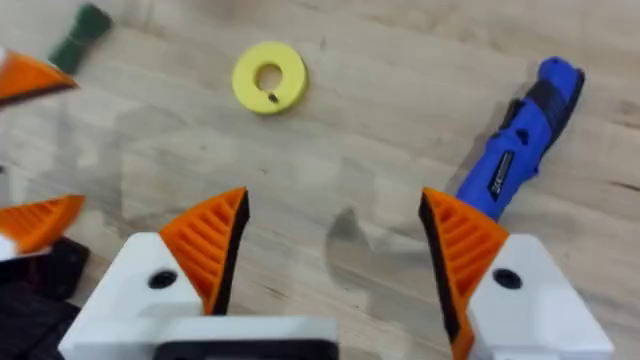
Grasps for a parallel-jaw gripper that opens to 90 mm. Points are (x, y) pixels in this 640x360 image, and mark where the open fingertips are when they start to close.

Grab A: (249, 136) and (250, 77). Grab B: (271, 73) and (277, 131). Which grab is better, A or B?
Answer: B

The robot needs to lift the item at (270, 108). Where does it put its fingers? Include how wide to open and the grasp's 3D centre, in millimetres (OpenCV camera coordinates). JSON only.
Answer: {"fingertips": [[271, 80], [305, 50]], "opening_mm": 54, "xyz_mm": [-43, -132, 442]}

